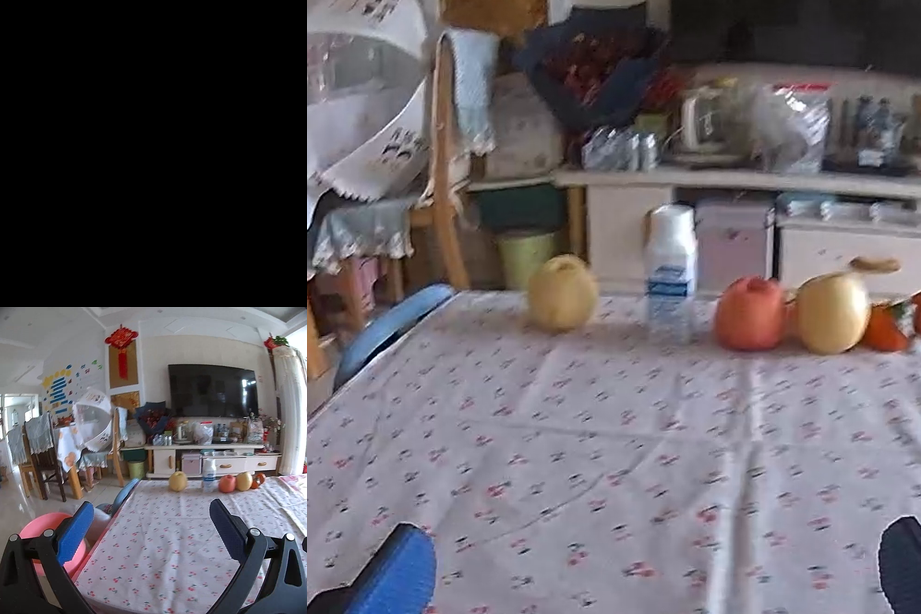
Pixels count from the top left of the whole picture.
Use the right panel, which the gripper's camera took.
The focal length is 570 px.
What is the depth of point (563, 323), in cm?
61.3
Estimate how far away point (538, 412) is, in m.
0.484
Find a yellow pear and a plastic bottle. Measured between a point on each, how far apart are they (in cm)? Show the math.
Yellow pear: at (563, 292), depth: about 59.7 cm
Plastic bottle: at (672, 273), depth: about 55.8 cm
Offset in the image plane: about 11.6 cm
Depth offset = 59.7 - 55.8 = 3.9 cm
Straight-line distance = sqrt(offset in the image plane^2 + depth offset^2) = sqrt(11.6^2 + 3.9^2) = 12.2 cm
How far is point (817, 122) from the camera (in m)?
1.390
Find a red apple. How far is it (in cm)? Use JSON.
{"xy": [752, 314], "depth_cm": 54.5}
